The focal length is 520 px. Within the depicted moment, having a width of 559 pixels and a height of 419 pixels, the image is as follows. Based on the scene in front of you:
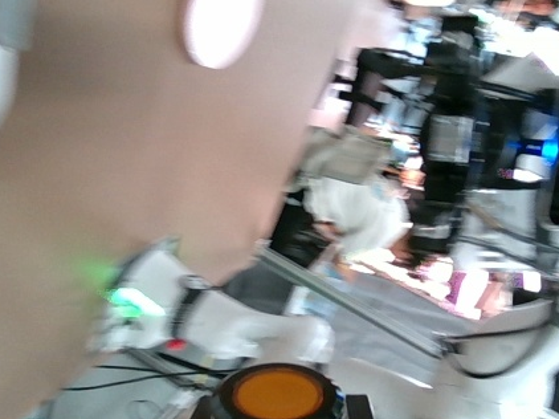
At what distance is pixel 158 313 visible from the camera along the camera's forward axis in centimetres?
97.2

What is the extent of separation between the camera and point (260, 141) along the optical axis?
1.28 metres

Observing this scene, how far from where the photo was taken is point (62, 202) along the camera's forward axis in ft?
2.45

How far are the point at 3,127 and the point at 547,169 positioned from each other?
0.56 metres

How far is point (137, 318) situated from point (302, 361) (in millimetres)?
322

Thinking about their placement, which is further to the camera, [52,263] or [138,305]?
[138,305]

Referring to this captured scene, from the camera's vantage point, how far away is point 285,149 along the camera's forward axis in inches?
58.03

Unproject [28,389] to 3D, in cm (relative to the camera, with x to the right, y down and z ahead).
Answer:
(-42.5, 30.6, 89.0)

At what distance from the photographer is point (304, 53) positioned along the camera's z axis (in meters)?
1.27

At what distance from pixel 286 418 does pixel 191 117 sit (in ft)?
2.83

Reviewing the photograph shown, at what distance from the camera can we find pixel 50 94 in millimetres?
637

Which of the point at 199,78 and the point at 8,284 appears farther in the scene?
the point at 199,78

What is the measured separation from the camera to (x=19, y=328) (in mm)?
792

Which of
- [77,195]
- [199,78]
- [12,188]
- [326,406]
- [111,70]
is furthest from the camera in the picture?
[199,78]

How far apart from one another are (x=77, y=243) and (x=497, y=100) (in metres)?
0.67

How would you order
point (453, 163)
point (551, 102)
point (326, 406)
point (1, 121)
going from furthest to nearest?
1. point (1, 121)
2. point (453, 163)
3. point (551, 102)
4. point (326, 406)

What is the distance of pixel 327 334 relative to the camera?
1.05m

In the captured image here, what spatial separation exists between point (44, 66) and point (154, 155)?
301 millimetres

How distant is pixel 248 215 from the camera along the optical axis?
146.0cm

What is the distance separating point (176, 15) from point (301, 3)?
1.437 feet

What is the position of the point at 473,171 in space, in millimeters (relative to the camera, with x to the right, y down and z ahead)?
(150, -29, 386)

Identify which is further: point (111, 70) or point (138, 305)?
point (138, 305)

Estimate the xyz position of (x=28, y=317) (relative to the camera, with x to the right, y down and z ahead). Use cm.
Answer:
(-37.9, 16.5, 79.9)
